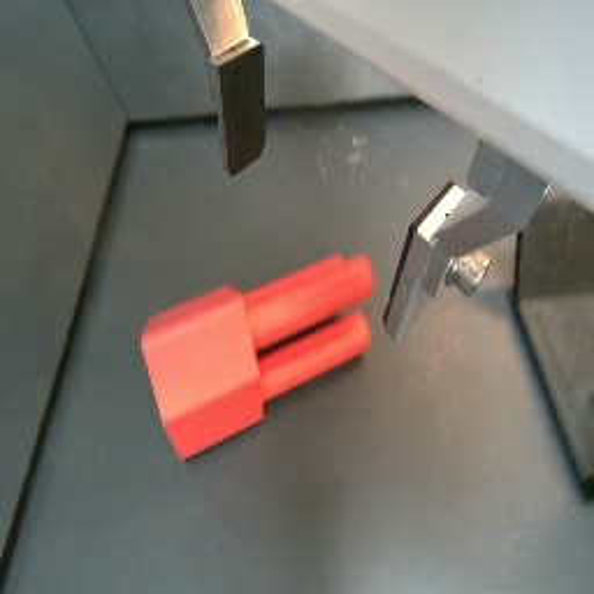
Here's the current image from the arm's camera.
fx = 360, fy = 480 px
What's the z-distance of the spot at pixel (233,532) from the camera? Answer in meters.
0.158 meters

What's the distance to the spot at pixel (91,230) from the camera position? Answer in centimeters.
23.1 centimeters

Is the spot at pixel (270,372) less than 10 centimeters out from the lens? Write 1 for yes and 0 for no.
0

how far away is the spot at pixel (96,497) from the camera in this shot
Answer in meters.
0.167 meters

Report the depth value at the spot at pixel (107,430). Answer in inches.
7.2 inches

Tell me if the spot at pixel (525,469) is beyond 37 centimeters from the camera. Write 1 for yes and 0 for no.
0

